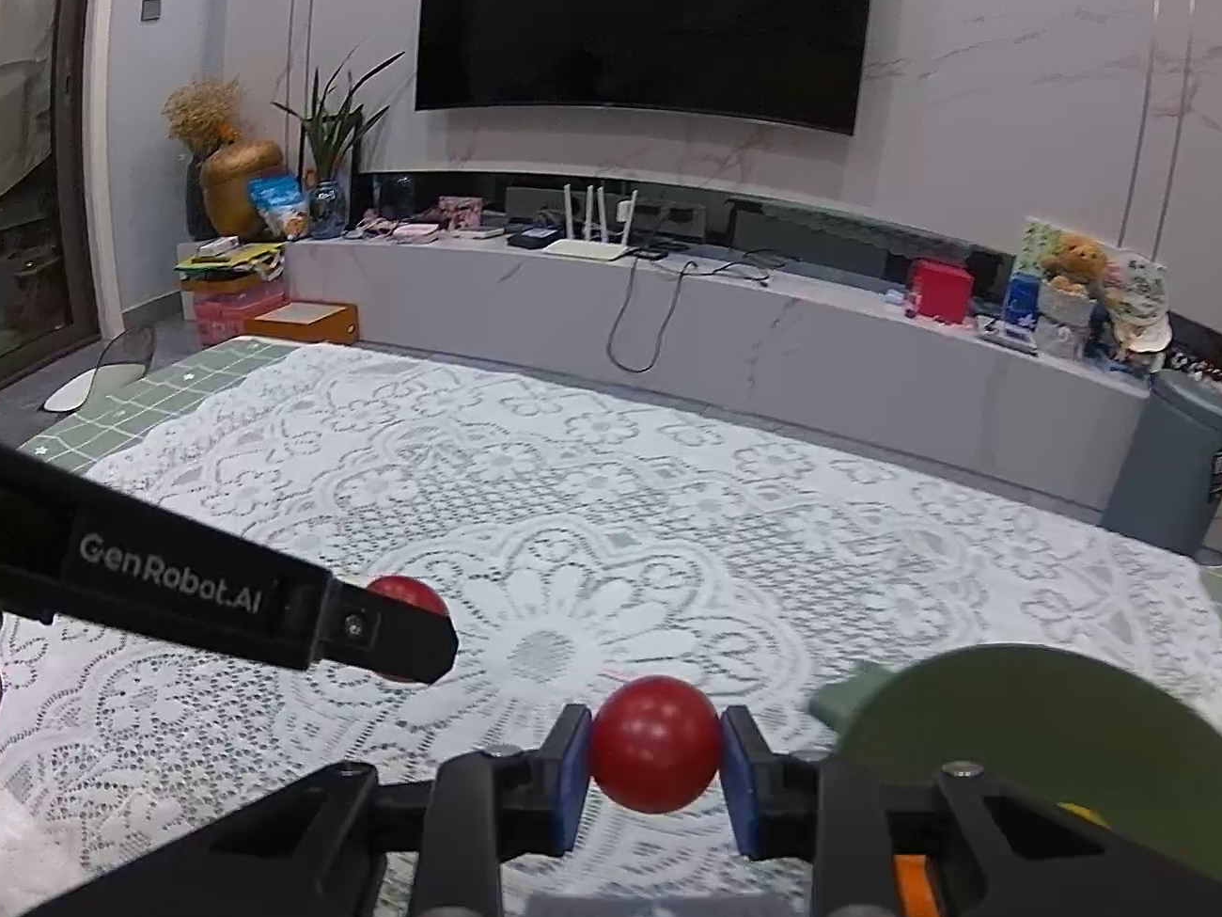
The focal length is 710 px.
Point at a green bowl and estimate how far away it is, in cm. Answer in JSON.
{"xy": [1068, 726], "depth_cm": 24.3}
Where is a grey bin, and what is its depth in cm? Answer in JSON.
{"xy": [1193, 429], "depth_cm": 106.7}
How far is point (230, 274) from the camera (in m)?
1.754
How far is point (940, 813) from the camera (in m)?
0.084
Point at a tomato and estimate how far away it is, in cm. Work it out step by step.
Location: (655, 738)
Edges: (654, 676), (654, 813)
Apparent size = 813 - 676 = 137 px
Actual size ≈ 2.7 cm
Distance from the camera = focal length * actual size / apparent size = 710 * 2.7 / 137 = 14.0 cm
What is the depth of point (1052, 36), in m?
1.114
